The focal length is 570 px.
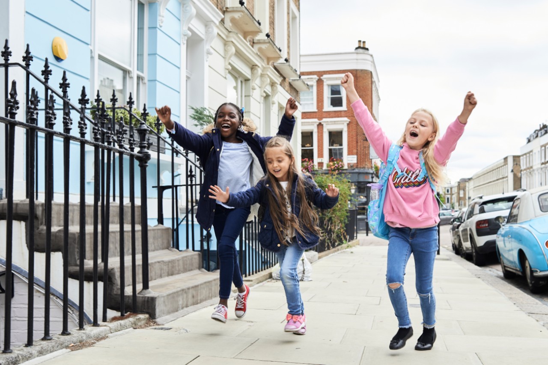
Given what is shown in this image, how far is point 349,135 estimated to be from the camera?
124 ft

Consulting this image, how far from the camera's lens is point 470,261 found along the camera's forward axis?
14602 mm

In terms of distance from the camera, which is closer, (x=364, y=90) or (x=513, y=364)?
(x=513, y=364)

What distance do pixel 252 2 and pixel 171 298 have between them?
1134 centimetres

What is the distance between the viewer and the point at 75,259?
4.61 meters

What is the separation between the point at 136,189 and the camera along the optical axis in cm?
838

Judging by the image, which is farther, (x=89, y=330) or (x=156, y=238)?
(x=156, y=238)

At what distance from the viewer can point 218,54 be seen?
11875 millimetres

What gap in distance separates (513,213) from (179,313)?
620 cm

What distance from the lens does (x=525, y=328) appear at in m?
4.91

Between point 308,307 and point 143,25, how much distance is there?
17.9ft

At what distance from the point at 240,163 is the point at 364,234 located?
92.0 ft

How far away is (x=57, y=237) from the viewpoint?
466 centimetres

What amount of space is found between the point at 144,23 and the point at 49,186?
5934 mm

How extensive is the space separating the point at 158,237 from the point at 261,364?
315 cm

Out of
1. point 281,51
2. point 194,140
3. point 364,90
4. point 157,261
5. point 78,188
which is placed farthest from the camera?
point 364,90

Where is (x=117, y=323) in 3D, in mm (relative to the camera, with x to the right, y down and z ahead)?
(-1163, 1044, 4230)

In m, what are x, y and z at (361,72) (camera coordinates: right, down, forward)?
(5.86, -7.37, 38.22)

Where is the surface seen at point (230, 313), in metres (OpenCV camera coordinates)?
(-0.41, 1.21, 5.29)

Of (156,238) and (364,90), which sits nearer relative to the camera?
(156,238)

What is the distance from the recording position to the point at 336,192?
4.03 meters

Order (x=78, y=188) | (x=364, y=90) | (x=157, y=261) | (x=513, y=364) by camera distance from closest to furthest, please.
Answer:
(x=513, y=364) < (x=157, y=261) < (x=78, y=188) < (x=364, y=90)

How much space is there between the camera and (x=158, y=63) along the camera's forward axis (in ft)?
29.3
